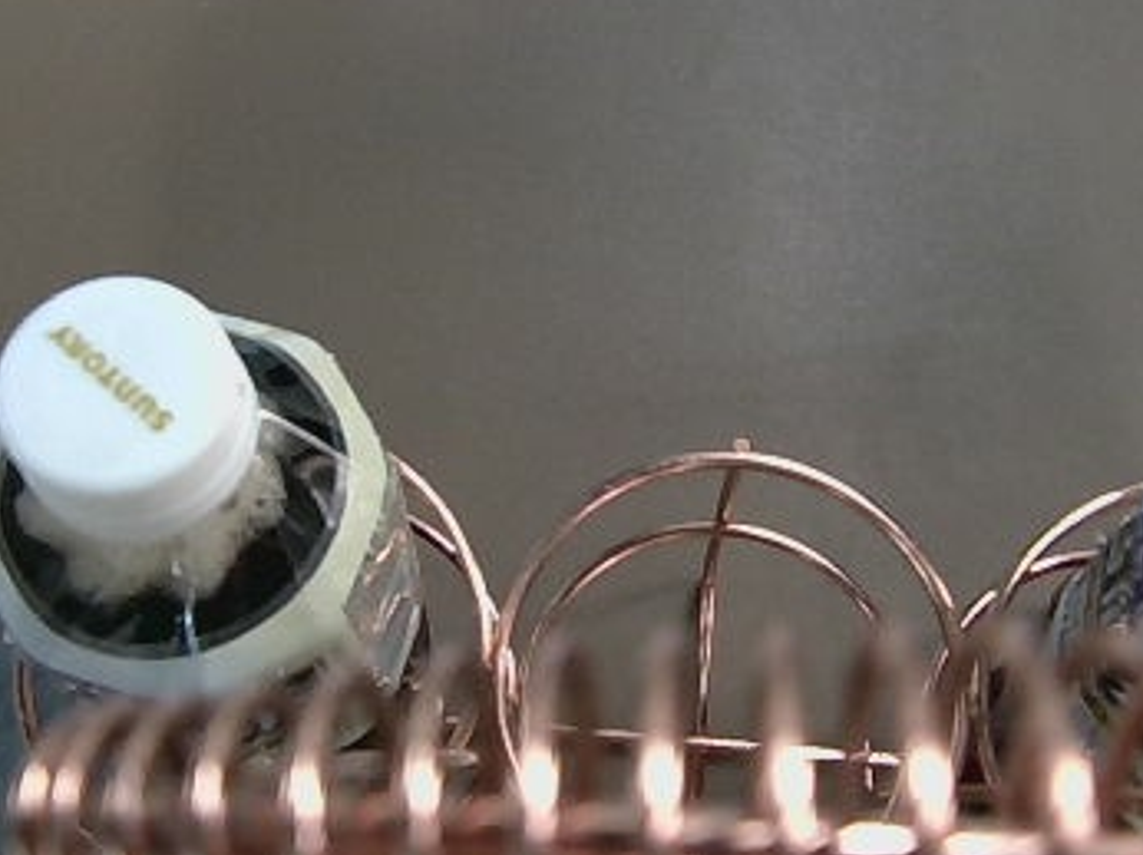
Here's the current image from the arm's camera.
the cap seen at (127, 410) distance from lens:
7.4 inches
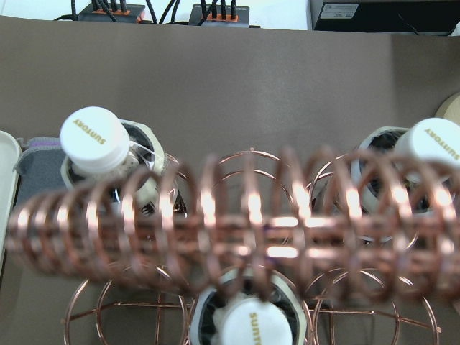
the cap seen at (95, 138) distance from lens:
6.4 inches
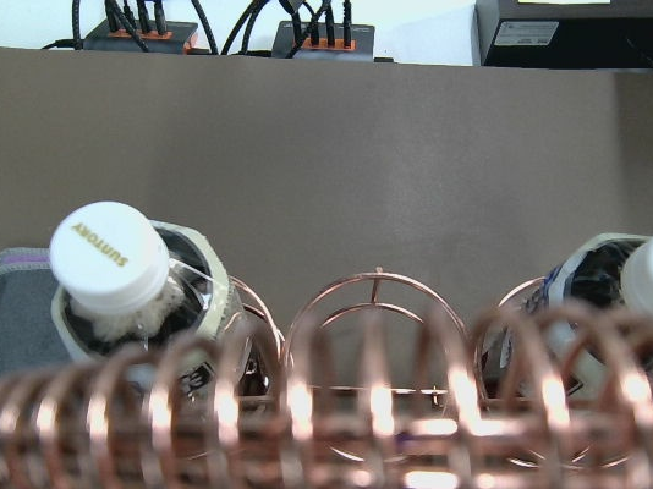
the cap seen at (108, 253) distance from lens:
6.4 inches
